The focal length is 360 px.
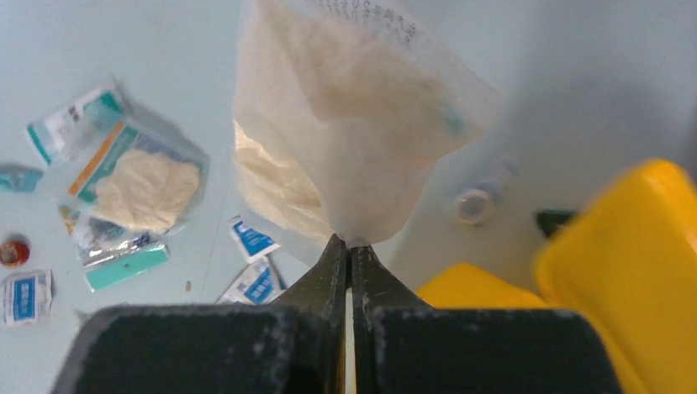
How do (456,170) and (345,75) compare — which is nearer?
(345,75)

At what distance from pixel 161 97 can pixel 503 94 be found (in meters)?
0.344

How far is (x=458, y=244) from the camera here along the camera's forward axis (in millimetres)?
367

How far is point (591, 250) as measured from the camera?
27.2 cm

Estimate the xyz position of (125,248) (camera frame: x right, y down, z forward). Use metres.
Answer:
(-0.218, 0.050, 0.353)

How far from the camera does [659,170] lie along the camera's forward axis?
0.913 feet

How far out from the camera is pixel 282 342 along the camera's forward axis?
32mm

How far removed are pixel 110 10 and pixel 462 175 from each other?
38.8 cm

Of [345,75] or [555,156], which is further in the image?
[555,156]

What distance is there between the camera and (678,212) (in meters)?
0.286

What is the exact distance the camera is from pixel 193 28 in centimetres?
35.9

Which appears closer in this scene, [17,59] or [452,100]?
[452,100]

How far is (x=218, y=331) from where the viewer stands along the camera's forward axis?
0.033 m

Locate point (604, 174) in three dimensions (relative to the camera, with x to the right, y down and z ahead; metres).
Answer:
(0.262, -0.023, 0.366)

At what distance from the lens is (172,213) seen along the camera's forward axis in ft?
1.134

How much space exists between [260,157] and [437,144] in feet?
0.239

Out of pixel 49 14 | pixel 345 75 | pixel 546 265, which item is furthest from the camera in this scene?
pixel 49 14

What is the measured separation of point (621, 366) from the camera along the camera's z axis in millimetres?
265

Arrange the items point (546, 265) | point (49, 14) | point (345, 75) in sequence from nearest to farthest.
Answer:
1. point (345, 75)
2. point (546, 265)
3. point (49, 14)

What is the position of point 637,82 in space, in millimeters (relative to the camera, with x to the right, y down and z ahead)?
(296, -117, 364)

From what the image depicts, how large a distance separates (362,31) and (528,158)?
29.8cm

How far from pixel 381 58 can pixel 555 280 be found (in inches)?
8.37

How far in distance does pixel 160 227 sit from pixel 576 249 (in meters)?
0.357
